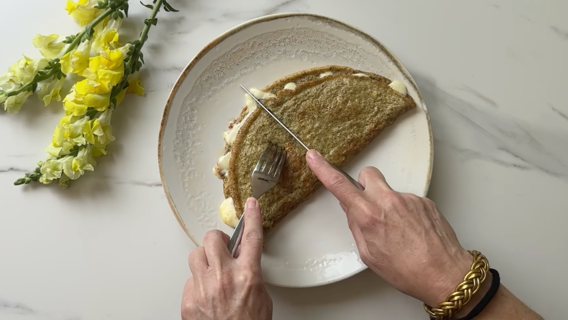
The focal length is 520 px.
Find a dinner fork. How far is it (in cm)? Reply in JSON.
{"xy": [261, 184], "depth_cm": 49.6}
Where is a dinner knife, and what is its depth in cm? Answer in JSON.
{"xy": [298, 139], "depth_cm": 50.7}
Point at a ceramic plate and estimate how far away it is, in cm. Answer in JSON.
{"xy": [224, 100], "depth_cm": 52.3}
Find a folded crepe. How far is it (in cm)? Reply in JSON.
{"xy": [315, 122], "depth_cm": 51.7}
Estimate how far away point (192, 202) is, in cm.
51.0
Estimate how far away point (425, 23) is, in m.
0.547
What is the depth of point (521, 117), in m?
0.544
